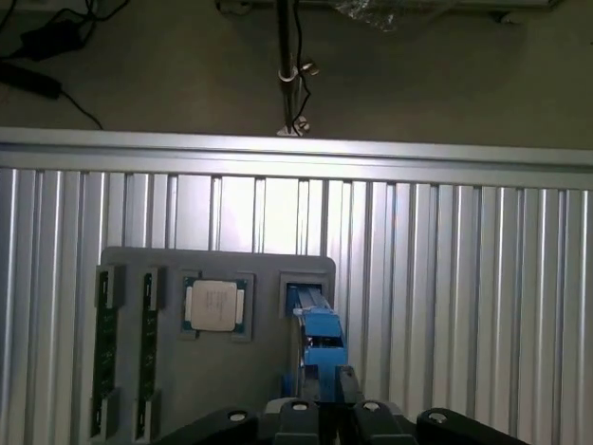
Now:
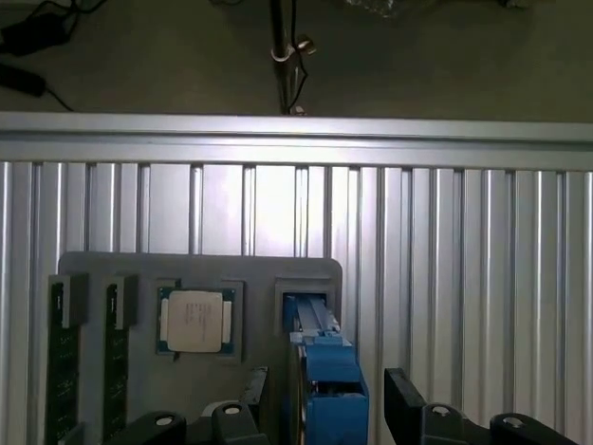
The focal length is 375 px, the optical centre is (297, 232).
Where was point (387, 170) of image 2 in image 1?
[375, 184]
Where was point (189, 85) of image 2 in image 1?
[198, 91]
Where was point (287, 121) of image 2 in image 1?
[292, 141]
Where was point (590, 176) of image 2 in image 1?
[544, 193]
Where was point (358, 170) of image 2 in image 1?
[350, 183]
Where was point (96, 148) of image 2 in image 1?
[133, 161]
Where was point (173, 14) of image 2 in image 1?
[184, 23]
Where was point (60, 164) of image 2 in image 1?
[103, 174]
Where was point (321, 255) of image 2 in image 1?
[318, 254]
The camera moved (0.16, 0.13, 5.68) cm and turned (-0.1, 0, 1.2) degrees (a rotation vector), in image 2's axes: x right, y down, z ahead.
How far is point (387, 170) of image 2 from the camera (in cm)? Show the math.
Same point in image 1: (375, 184)
Lens distortion: small
Corrected for the turn = (375, 184) rotated by (0.1, 0, -1.2) degrees = (374, 182)
Disparity in x = 374 - 387 = -13 px
Pixels from centre = 374 - 297 = 77 px
Depth = (focal length · move right - pixels from centre · move ahead) / disparity = (375 · 0.16 - 77 · 5.68) / (-13) = (60 - 437.36) / (-13) = -377.36 / (-13) = 29.0 cm
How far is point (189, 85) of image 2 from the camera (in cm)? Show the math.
Same point in image 1: (198, 91)
Lens distortion: small
Corrected for the turn = (198, 91) rotated by (0.1, 0, -1.2) degrees = (195, 92)
Disparity in y = 92 - 85 = 7 px, too small to triangulate
Depth ≈ 110.8 cm
